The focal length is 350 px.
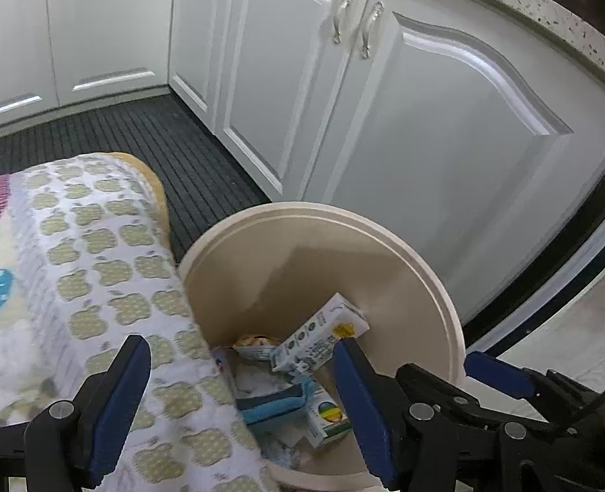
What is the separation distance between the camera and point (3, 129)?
891 millimetres

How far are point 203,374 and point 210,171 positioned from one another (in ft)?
3.101

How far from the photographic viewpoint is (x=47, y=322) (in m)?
0.139

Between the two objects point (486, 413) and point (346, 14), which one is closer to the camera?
point (486, 413)

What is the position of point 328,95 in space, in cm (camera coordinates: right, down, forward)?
(6.0, -29.6, 63.9)

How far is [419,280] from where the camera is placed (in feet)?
1.134

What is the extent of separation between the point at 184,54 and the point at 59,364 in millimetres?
1245

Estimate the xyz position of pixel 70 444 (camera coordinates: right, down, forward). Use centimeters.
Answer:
(-5.1, 4.6, 5.6)

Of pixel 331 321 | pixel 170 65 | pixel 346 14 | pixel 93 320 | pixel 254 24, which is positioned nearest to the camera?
pixel 93 320

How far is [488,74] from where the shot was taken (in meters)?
0.380

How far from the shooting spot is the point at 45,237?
16.8 centimetres

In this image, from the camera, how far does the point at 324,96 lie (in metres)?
0.647

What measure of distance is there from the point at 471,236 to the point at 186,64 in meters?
1.105

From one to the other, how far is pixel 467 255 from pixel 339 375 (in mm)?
475

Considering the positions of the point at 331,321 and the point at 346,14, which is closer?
the point at 331,321

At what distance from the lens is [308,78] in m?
0.661

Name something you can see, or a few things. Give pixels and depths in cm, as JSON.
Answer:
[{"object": "milk carton", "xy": [321, 334], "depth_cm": 38.2}, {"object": "bin", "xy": [431, 287], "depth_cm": 33.7}, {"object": "dark ribbed mat", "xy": [134, 141], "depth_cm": 104.8}]

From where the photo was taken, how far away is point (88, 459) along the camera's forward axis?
0.053 meters
